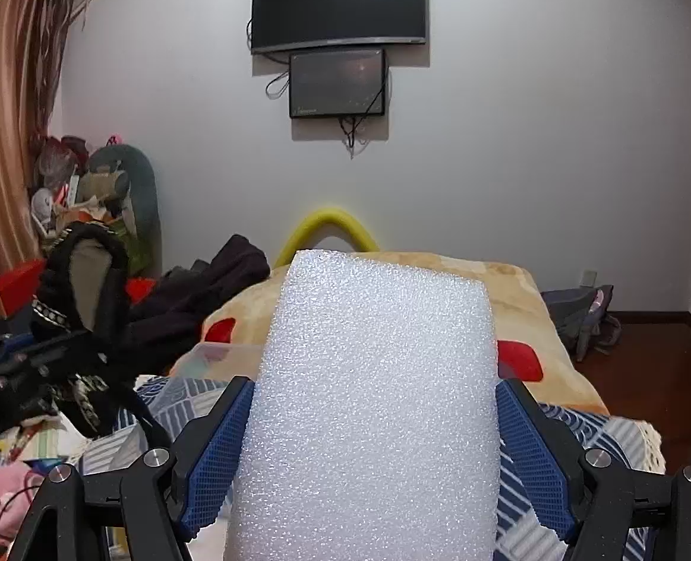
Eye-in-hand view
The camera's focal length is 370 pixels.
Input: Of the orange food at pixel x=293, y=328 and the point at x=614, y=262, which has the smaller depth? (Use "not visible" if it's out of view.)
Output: not visible
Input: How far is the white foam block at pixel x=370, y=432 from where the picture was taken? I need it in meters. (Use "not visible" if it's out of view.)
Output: 0.10 metres
